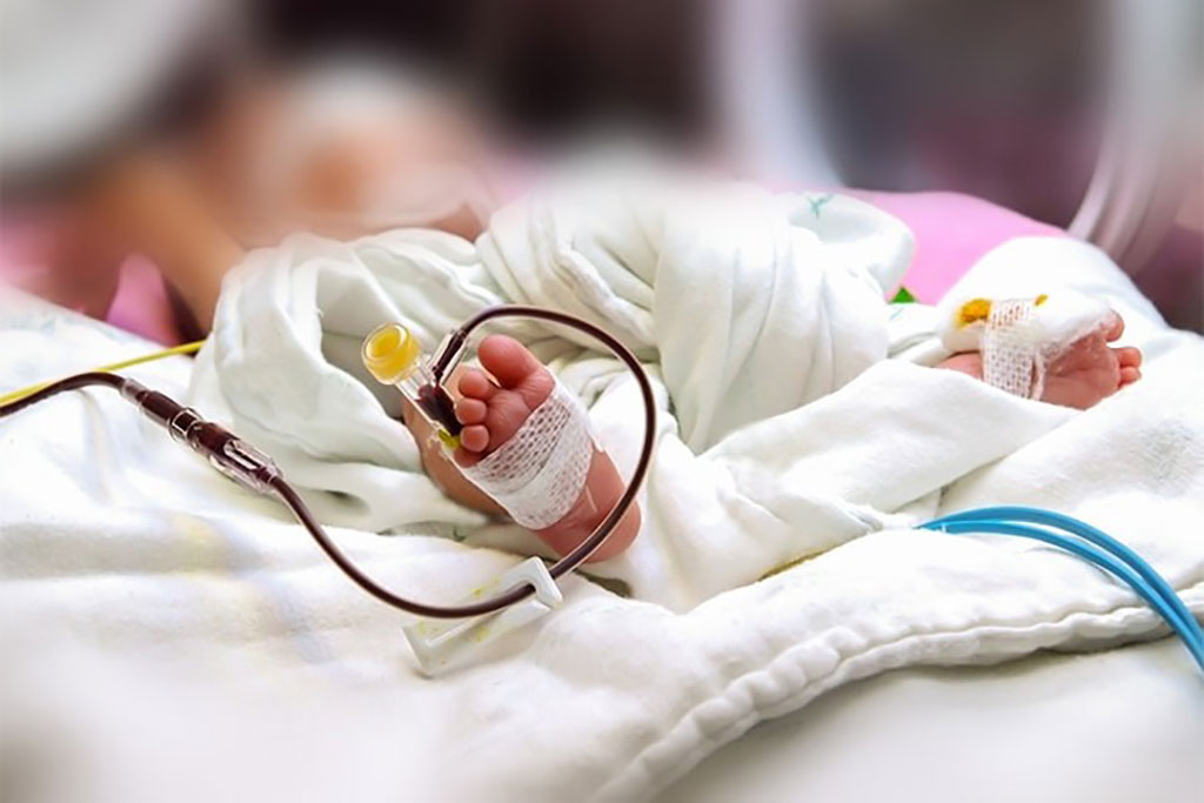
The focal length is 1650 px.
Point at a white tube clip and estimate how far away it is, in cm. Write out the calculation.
Pixel: (488, 626)
Endpoints: (414, 656), (554, 580)
Size in the image = √((554 - 414)² + (656 - 580)²) = 159 px
Real size ≈ 4.1 cm
Depth = focal length × real size / size in the image = 1650 × 4.1 / 159 = 42.5 cm
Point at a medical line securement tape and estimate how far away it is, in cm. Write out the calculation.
Pixel: (540, 462)
Endpoints: (507, 512), (581, 402)
Size in the image = √((581 - 507)² + (512 - 402)²) = 133 px
Real size ≈ 3.5 cm
Depth = focal length × real size / size in the image = 1650 × 3.5 / 133 = 43.4 cm
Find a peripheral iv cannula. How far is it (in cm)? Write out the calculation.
Pixel: (412, 377)
Endpoints: (374, 329), (459, 445)
Size in the image = √((459 - 374)² + (445 - 329)²) = 144 px
Real size ≈ 3.6 cm
Depth = focal length × real size / size in the image = 1650 × 3.6 / 144 = 41.2 cm
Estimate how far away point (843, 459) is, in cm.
48.9
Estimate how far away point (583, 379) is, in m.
0.520
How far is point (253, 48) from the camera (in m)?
0.411
